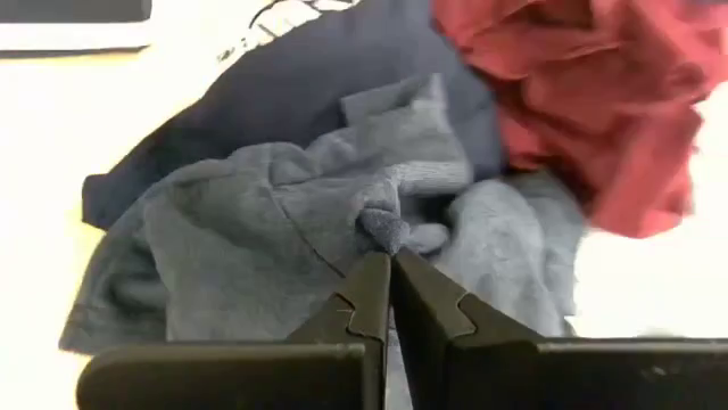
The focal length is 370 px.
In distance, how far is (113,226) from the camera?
16.1 cm

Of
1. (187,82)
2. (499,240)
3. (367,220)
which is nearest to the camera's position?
(367,220)

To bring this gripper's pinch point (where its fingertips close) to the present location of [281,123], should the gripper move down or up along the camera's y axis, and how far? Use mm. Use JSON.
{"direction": "up", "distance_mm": 53}

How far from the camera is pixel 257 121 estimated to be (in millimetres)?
161

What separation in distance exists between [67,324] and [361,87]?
0.533 ft

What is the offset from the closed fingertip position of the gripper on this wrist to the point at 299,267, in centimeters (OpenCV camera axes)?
(-3.4, 0.4, 2.6)

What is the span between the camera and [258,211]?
0.454ft

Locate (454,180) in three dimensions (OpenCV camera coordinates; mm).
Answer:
(39, -10, 160)

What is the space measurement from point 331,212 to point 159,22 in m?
0.163

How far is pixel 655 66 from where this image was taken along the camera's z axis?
19.1 cm

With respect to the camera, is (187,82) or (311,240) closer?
(311,240)

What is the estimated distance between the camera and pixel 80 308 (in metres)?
0.155

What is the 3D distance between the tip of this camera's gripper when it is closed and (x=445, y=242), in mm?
46

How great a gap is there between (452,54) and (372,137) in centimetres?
7.3

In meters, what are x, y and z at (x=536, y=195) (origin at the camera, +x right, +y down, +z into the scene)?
(0.094, -0.005, 0.201)

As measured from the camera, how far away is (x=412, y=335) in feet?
0.263

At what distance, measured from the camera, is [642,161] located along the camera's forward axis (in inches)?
7.31

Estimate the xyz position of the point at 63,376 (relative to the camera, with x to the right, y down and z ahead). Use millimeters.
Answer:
(-126, 72, 155)

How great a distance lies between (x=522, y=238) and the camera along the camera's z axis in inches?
6.50

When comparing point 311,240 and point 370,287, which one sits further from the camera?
point 311,240

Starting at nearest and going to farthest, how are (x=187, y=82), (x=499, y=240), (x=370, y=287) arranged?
1. (x=370, y=287)
2. (x=499, y=240)
3. (x=187, y=82)

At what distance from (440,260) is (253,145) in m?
0.093

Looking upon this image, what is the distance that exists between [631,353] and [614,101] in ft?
0.677

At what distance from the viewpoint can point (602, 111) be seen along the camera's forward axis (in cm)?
19.7

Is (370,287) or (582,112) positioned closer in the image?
(370,287)

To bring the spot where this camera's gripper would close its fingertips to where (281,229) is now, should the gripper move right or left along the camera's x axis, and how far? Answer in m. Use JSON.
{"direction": "left", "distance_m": 0.040}

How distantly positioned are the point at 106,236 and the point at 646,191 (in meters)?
0.259
